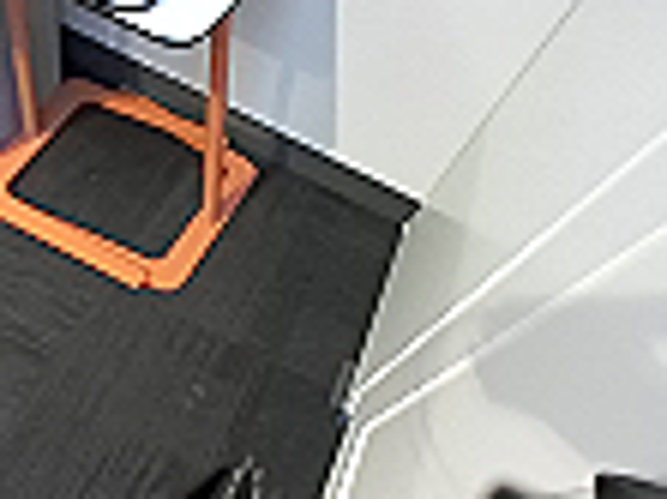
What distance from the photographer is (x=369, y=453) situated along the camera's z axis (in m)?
0.88

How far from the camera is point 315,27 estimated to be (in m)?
1.06

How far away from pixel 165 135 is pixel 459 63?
698mm

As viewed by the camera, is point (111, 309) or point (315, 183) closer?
point (111, 309)

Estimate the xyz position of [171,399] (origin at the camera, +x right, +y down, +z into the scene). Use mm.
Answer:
(-307, 285, 1007)

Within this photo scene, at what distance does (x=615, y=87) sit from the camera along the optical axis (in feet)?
2.09

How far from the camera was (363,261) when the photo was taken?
1.32m

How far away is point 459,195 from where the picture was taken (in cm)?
104.9

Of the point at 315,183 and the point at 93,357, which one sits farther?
the point at 315,183

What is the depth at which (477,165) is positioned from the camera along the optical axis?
1025 mm

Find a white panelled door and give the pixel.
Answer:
(633, 261)

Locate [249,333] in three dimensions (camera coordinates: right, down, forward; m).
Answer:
(-0.178, 0.178, 1.132)

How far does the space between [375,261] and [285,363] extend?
0.36 m

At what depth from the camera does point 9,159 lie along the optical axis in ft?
3.63

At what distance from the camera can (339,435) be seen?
107.0 cm

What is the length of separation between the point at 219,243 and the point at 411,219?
475 millimetres

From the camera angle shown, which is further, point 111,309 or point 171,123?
point 171,123

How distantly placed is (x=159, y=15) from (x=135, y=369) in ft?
2.18
